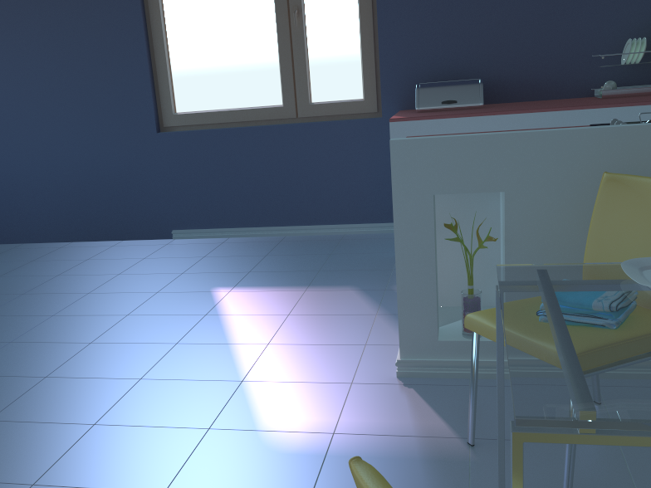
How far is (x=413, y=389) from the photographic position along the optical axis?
241 cm

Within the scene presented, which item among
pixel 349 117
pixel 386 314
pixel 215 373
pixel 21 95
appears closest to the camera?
pixel 215 373

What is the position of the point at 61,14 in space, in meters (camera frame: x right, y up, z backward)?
(-1.70, 1.48, -4.72)

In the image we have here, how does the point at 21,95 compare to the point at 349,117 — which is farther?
the point at 21,95

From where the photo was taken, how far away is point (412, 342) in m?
2.48

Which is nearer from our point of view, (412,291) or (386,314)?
(412,291)

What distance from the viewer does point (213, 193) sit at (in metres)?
4.82

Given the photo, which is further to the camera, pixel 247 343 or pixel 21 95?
pixel 21 95

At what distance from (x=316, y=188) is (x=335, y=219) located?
0.75 feet

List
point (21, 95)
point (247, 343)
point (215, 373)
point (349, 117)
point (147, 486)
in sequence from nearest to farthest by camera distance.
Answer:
point (147, 486), point (215, 373), point (247, 343), point (349, 117), point (21, 95)

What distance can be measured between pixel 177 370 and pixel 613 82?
9.44 ft

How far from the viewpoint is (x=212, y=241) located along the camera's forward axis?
4780 millimetres

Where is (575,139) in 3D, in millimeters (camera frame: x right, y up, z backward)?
(741, 308, -2235)

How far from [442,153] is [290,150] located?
7.99ft

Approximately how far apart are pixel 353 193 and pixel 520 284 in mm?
3201

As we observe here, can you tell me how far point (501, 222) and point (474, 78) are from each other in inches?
77.3

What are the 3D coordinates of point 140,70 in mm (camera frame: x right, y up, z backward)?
(-1186, 1115, -4711)

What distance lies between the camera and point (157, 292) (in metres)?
3.72

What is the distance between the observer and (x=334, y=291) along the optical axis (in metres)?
3.52

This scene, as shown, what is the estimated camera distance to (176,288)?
3.77m

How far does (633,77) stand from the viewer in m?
4.21

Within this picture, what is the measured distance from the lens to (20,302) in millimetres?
3717

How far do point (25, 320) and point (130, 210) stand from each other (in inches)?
65.5
